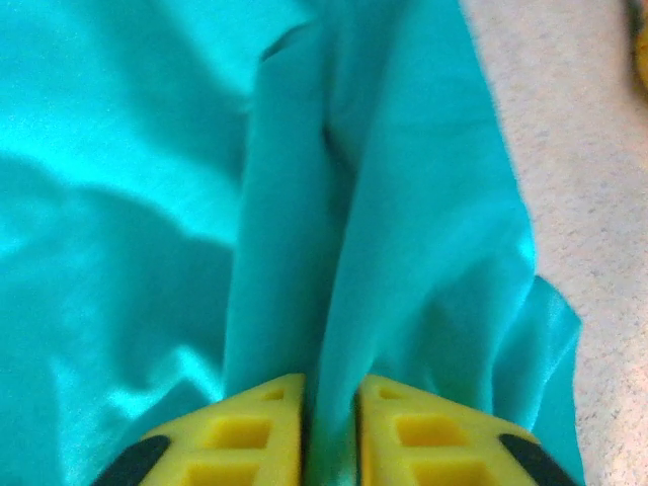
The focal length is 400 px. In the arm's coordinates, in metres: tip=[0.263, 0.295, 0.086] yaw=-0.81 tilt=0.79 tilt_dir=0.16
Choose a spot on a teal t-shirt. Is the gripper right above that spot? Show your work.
Teal t-shirt: pixel (255, 191)
Where the gripper would land: (241, 364)
Gap right in the image ≈ -0.006 m (measured parallel to the ground, though from here the point appears right of the landing spot)
Gap up in the image ≈ 0.059 m
Image right, in the arm's axes = (cos(yaw), sin(yaw)) = (cos(-0.81), sin(-0.81)) = (0.689, -0.724)
Image up, in the arm's axes = (-sin(yaw), cos(yaw)) = (0.724, 0.689)
Move = gap right × image right + gap up × image up = -0.006 × (0.689, -0.724) + 0.059 × (0.724, 0.689) = (0.039, 0.045) m
New position = tip + move = (0.263, 0.295) + (0.039, 0.045) = (0.302, 0.340) m
Distance to move = √(0.039² + 0.045²) = 0.060 m
Lined up (within 0.02 m)? 0.060 ≥ 0.02, so no
